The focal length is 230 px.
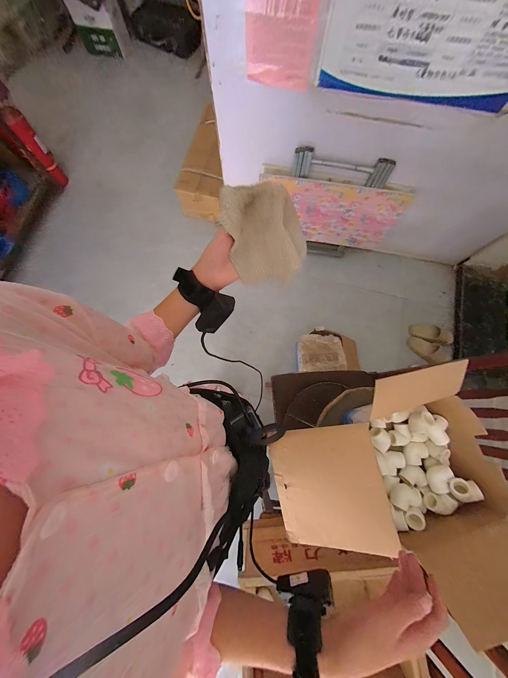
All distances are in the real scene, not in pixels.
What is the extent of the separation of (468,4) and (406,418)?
952mm

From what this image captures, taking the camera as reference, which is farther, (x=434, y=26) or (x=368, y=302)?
(x=368, y=302)

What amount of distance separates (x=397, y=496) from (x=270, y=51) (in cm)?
122.3

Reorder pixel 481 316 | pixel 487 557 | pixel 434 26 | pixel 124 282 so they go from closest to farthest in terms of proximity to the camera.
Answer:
pixel 487 557 < pixel 434 26 < pixel 481 316 < pixel 124 282

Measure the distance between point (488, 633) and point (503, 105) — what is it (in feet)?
4.010

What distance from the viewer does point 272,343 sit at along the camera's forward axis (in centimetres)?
128.7

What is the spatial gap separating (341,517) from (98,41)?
272.7 cm

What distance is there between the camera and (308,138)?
0.869 m

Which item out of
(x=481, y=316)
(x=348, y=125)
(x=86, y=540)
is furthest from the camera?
(x=481, y=316)

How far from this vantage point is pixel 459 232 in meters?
1.143

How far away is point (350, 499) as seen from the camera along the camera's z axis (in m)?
0.443

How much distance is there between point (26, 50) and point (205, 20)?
5.661 ft

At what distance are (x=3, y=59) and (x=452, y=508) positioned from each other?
2.923 metres

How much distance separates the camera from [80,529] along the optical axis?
5.29 inches

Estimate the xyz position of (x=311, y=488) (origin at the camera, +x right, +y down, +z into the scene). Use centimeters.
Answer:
(11.9, 31.2, 47.7)

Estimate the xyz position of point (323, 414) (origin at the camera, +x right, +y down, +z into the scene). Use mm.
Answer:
(175, 189, 573)

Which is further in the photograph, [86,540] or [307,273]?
[307,273]

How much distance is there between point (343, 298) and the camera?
1.320m

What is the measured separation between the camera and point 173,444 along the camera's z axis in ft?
0.699

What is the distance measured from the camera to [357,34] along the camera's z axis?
60.0 centimetres

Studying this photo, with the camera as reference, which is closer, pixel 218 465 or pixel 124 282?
pixel 218 465

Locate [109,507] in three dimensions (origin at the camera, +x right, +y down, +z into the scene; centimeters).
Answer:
(-9.4, 10.9, 14.9)

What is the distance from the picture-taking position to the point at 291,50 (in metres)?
0.664
